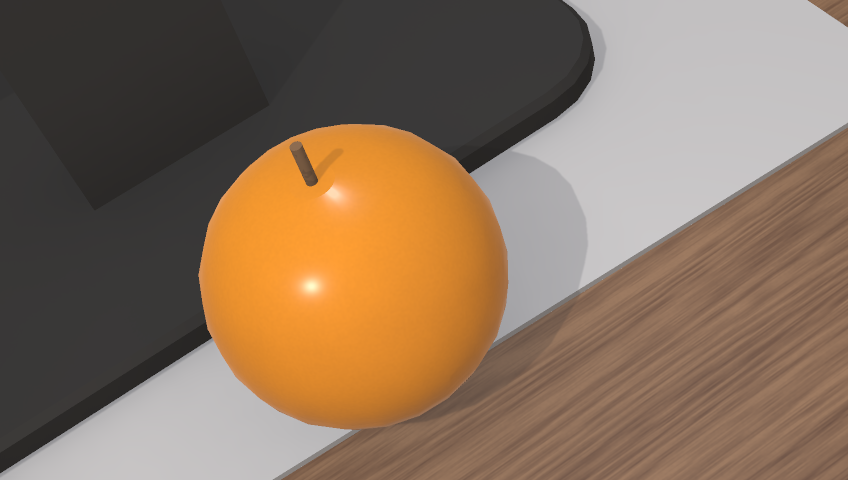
Q: Tell me how far into the scene the spot at pixel <75, 276> sits, measured from the camera.
A: 0.312 m
Q: Tell me how far into the scene the spot at pixel <6, 254> sits, measured from the camera.
A: 0.323 m
Q: Tell me how far into the scene the spot at pixel <240, 135> sits, measured from the camera.
A: 0.331 m
Q: Tell me how far into the scene the spot at pixel <483, 25> sits, measured from the camera.
A: 0.336 m
Q: Tell me how far into the scene the spot at pixel <336, 117> sits, measured from the camera.
A: 0.326 m
